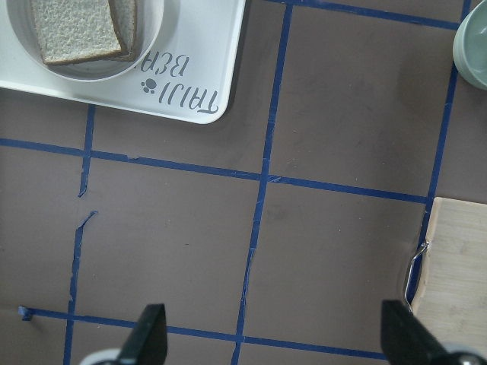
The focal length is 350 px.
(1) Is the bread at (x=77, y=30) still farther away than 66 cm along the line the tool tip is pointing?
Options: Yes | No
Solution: No
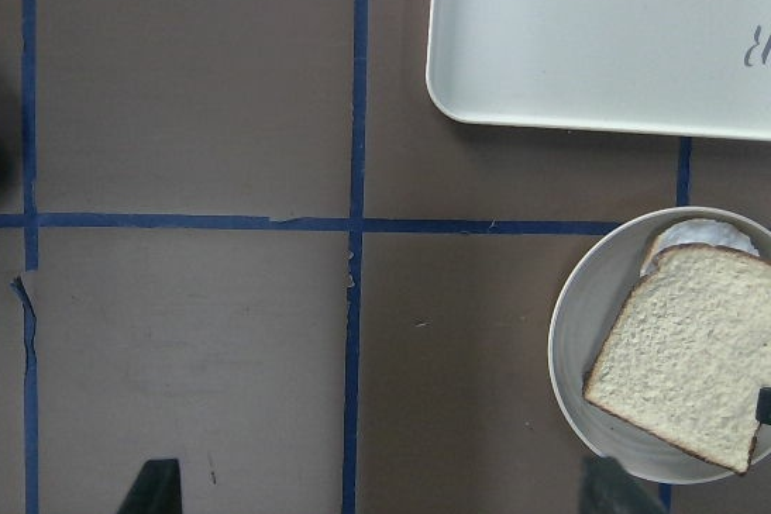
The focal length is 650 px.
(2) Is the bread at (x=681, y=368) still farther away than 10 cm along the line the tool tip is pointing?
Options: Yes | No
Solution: Yes
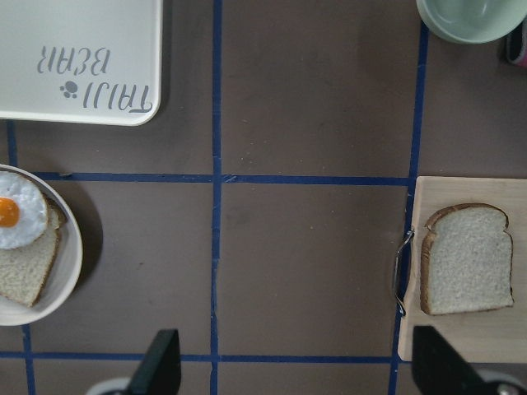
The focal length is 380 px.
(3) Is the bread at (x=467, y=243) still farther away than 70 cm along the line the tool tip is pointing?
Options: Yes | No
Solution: No
